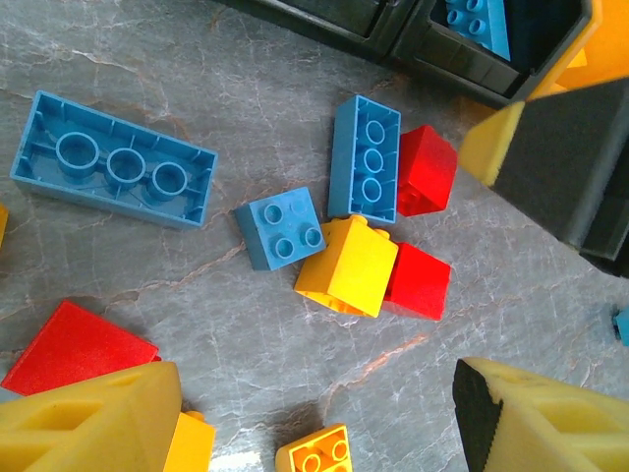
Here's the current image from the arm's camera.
Input: To push the long blue brick at (82, 156) toward the yellow brick at (346, 275), should I put my hand on the right or left side of the long blue brick at (82, 156), as seen from the camera?
Output: left
Input: Is the large orange-yellow block at (193, 440) more or less of a hazard to an arm working on the right side of the view than to one on the left?
Output: less
Input: Seen from the camera, is the motion left or right when the hand shifts sideways from where the long blue brick at (82, 156) is to where the yellow brick at (346, 275) is?
Output: right
Input: After turning the picture upside down, would the large orange-yellow block at (193, 440) end up nearer the top edge than the yellow brick at (346, 275)?
Output: yes
Input: If y increases upward from the bottom of the image, is the y of the long blue brick at (82, 156) minus the y of the yellow brick at (346, 275) positive or negative?
Output: positive
